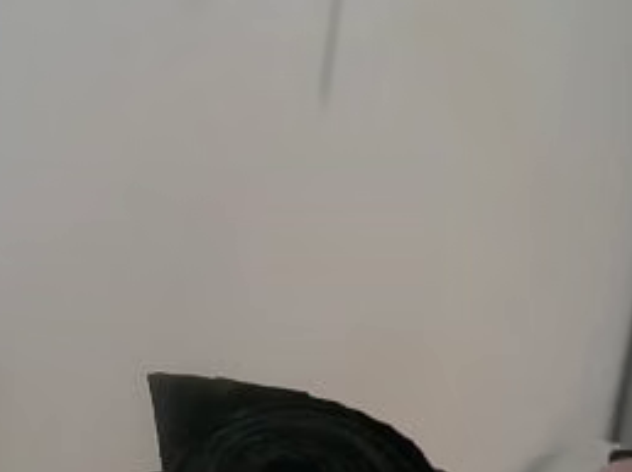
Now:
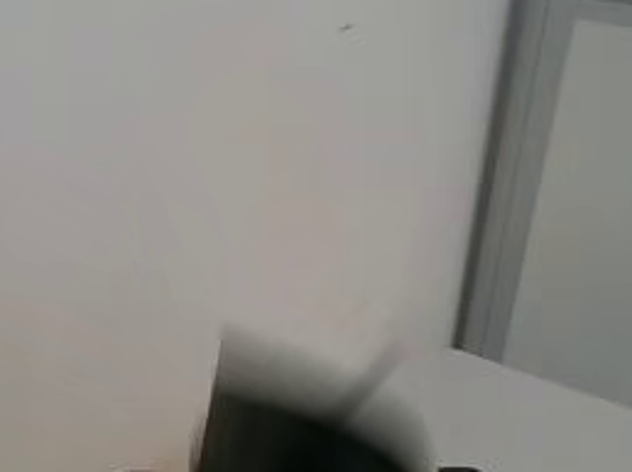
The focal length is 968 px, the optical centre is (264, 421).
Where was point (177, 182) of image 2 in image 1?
[411, 296]
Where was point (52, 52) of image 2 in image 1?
[346, 203]
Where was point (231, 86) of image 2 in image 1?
[454, 224]
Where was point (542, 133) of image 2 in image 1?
out of view
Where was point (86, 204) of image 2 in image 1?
[352, 310]
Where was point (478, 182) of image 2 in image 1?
out of view
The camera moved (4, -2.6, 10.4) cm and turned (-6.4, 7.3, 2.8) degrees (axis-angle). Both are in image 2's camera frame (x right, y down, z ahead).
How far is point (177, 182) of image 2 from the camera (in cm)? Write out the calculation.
Match in image 1: (411, 296)
Lens distortion: small
Without the rotation = (411, 296) rotated by (6.4, -7.3, -2.8) degrees = (279, 182)
Disparity in x = 279 − 177 = 102 px
Pixels from centre = 279 − 264 = 15 px
Depth = (focal length × move right − pixels from centre × move ahead) / disparity = (968 × 4 − 15 × 10.4) / 102 = (3872 − 156) / 102 = 3716 / 102 = 36.4 cm
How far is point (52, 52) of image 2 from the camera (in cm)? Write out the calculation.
Match in image 1: (346, 203)
Lens distortion: small
Without the rotation = (346, 203) rotated by (6.4, -7.3, -2.8) degrees = (209, 86)
Disparity in x = 209 − 52 = 157 px
Pixels from centre = 209 − 264 = -55 px
Depth = (focal length × move right − pixels from centre × move ahead) / disparity = (968 × 4 − (-55) × 10.4) / 157 = (3872 − (-572)) / 157 = 4444 / 157 = 28.3 cm
